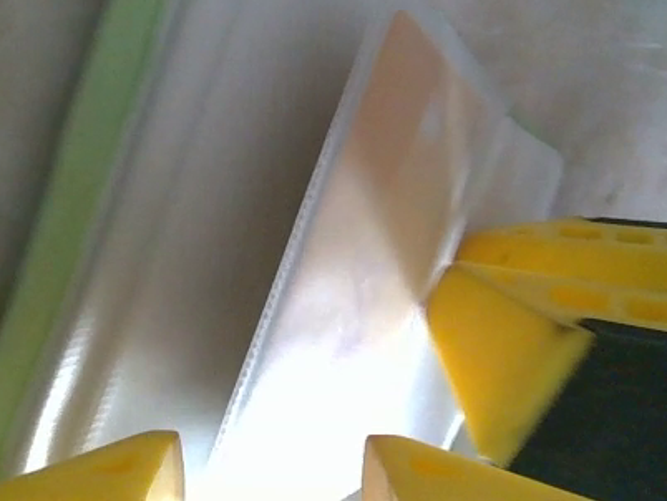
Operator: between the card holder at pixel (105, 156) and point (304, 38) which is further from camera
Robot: Point (304, 38), I'd say.
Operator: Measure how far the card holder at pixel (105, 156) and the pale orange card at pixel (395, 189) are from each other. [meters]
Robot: ~0.062 meters
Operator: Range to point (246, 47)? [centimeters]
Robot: 10.1 centimeters, roughly.
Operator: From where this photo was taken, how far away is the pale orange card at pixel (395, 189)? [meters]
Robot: Depth: 0.132 meters.
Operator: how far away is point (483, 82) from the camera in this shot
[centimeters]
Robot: About 15.2 centimeters from the camera.
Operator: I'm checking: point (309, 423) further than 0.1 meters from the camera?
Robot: Yes.
